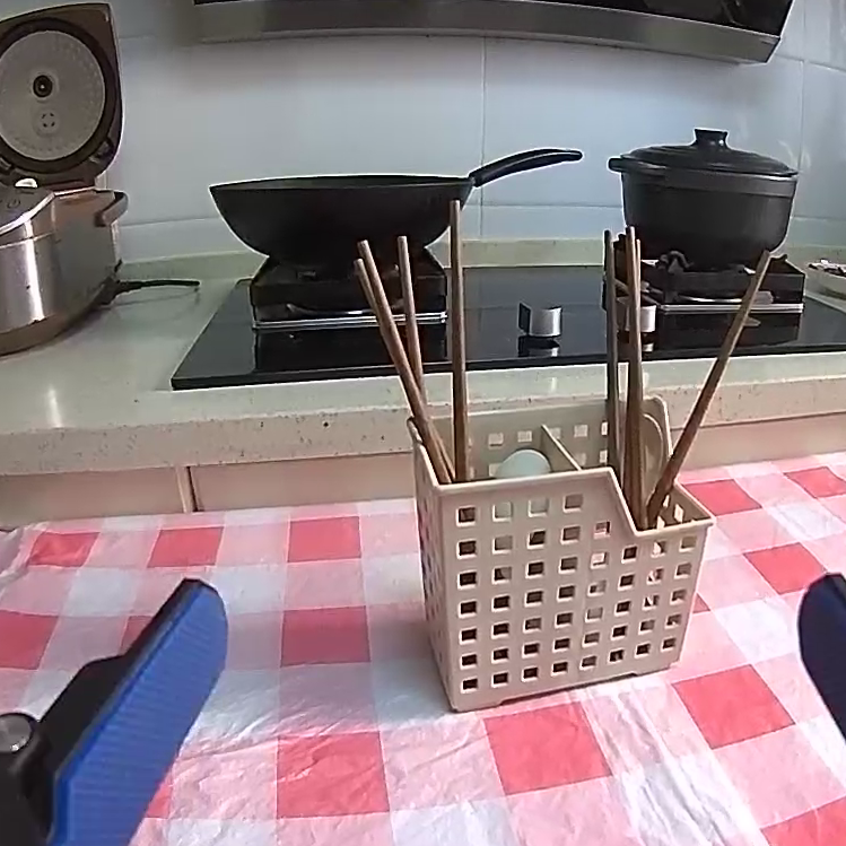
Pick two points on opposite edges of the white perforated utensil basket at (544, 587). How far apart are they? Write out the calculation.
Actual size ~ 16.1 cm
Edge pixels: (545, 406), (585, 682)
Size in pixels = sqrt((585 - 545)**2 + (682 - 406)**2) = 279 px
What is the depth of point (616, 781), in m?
0.314
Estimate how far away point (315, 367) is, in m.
0.603
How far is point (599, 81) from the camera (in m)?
1.072
